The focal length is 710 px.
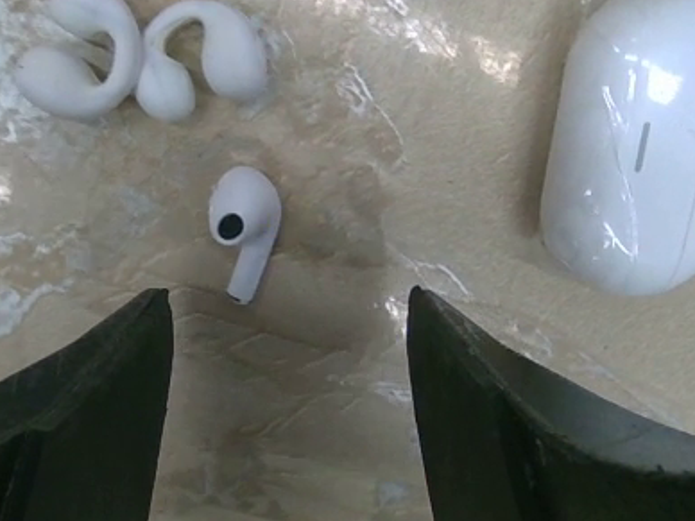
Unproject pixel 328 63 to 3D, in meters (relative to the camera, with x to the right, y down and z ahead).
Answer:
(-0.004, -0.043, 0.152)

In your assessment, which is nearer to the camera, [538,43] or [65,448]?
[65,448]

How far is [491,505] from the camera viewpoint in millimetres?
88

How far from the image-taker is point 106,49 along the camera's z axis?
0.462 ft

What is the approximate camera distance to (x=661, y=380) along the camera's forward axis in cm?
19.0

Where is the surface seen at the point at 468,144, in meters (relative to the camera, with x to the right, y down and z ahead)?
(0.027, -0.027, 0.163)

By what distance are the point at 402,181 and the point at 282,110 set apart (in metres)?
0.032

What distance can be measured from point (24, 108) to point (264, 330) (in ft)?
0.240

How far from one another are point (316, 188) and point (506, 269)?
5.1 cm

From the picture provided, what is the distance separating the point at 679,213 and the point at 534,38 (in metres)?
0.049

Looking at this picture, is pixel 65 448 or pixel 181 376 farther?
pixel 181 376

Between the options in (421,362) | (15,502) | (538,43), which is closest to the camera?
(15,502)

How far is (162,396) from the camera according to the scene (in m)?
0.135

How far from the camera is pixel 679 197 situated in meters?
0.147

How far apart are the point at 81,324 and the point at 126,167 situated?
0.127ft

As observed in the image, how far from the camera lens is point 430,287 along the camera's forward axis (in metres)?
0.171

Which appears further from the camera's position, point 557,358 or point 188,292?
point 557,358

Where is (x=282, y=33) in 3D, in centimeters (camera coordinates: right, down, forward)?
(-1.4, -4.9, 14.9)

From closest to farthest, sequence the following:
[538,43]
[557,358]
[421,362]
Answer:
[421,362], [538,43], [557,358]

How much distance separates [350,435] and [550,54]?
10.3cm

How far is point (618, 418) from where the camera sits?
84mm

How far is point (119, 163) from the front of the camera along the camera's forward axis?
0.495 feet

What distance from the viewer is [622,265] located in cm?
15.2
